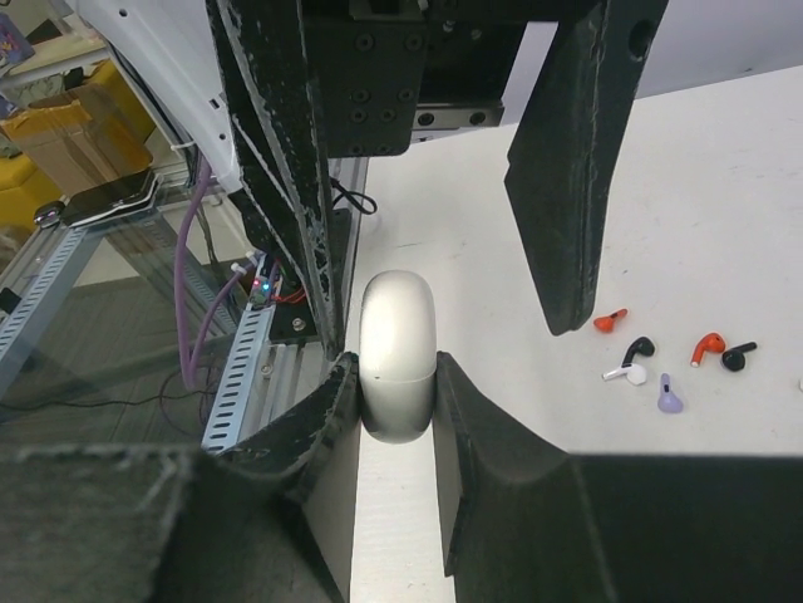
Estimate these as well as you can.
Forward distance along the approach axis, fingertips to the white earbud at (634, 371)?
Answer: around 12.1 cm
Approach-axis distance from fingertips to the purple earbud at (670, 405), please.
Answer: around 8.9 cm
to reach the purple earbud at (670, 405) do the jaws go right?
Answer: yes
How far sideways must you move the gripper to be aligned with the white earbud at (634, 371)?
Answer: right 18.2 cm
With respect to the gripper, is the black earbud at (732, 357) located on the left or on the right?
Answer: right
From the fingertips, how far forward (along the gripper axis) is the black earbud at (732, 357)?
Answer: around 12.2 cm
